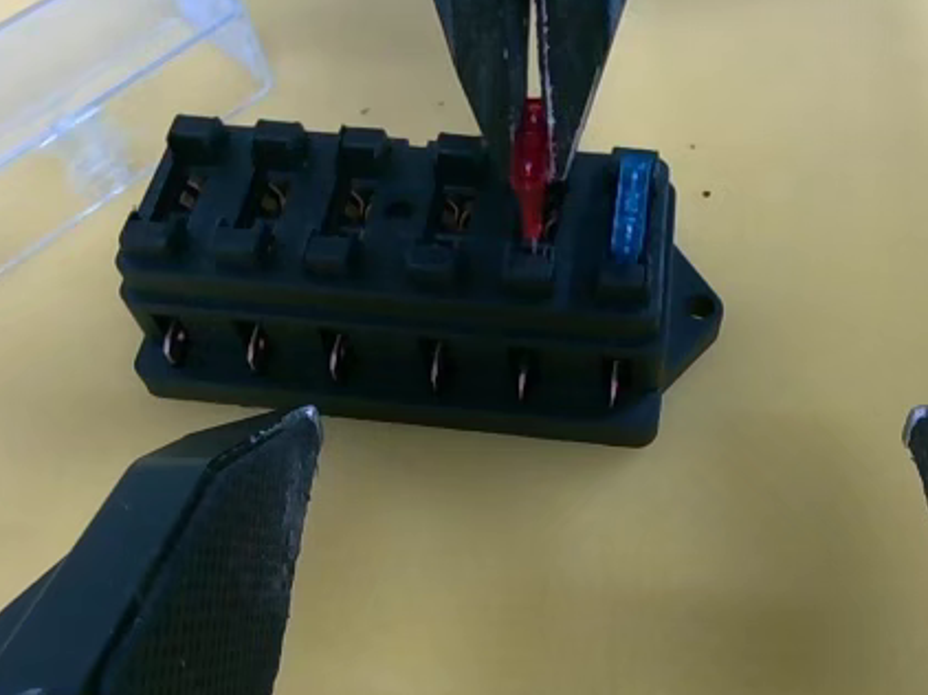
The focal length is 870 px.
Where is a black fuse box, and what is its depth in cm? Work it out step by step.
Pixel: (352, 276)
Edges: (121, 245), (720, 308)
Apparent size = √((720 − 121)² + (308 − 245)²) = 602 px
Physical size ≈ 10.0 cm
Depth = focal length × physical size ÷ apparent size = 870 × 10.0 ÷ 602 = 14.5 cm
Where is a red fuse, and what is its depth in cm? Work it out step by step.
Pixel: (535, 144)
Edges: (529, 100), (529, 240)
Apparent size = 240 − 100 = 140 px
Physical size ≈ 2.1 cm
Depth = focal length × physical size ÷ apparent size = 870 × 2.1 ÷ 140 = 13.1 cm
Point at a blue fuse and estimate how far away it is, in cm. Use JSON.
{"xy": [636, 166], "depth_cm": 13.4}
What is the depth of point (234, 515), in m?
0.07
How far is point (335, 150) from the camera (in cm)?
14.7
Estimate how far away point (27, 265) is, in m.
0.17
